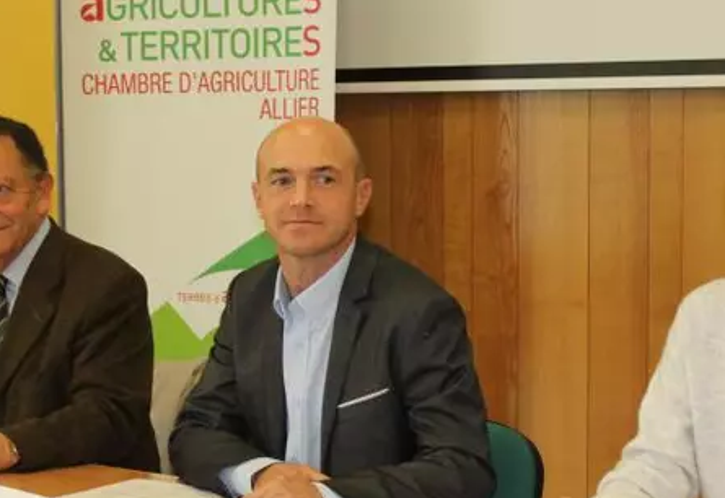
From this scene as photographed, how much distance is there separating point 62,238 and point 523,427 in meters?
1.68

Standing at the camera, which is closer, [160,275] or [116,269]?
[116,269]

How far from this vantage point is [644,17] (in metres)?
4.15

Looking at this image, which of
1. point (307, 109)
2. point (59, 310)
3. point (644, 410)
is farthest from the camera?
point (307, 109)

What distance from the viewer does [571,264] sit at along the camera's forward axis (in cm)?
440

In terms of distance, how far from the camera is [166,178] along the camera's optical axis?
461cm

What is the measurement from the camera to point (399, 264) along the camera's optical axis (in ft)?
9.45

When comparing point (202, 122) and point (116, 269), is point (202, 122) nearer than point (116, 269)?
No

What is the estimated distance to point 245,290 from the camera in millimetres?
2981

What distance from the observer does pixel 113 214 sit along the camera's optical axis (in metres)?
4.67

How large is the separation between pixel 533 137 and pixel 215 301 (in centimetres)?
99

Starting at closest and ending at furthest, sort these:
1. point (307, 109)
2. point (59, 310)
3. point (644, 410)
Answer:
point (644, 410), point (59, 310), point (307, 109)

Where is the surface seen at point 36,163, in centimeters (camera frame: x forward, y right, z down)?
(335, -67, -18)

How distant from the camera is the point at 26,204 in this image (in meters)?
3.29

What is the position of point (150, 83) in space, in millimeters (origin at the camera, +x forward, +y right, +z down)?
(4613, -602, -470)

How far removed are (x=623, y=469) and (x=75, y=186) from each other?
259cm

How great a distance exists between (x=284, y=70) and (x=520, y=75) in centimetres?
64

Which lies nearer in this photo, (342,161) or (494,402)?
(342,161)

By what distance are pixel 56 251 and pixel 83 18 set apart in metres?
1.58

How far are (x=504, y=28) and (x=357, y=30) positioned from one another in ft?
1.54

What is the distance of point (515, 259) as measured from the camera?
4.49m

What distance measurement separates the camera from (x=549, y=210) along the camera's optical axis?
4.42 meters

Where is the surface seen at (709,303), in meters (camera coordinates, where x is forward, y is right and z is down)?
(2.52, 0.54, 0.09)
